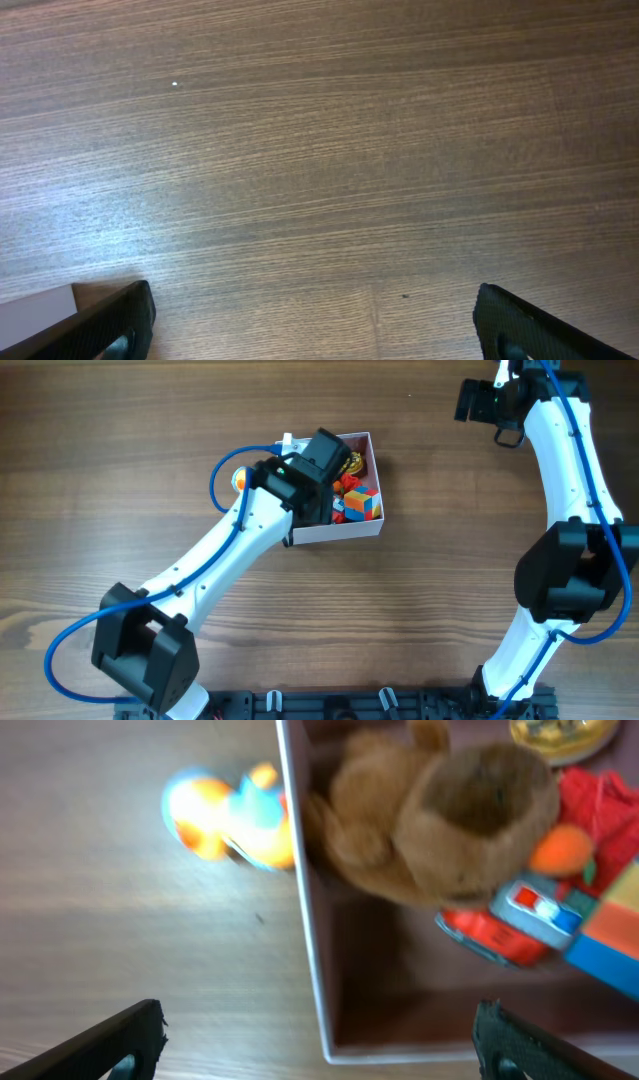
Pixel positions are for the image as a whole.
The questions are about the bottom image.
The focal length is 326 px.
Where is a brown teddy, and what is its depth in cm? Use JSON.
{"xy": [429, 820], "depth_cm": 13.1}
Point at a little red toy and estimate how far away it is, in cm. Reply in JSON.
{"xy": [495, 928], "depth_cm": 17.0}
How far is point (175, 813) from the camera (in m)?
0.208
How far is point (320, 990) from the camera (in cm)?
15.0
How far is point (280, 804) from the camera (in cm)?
19.6
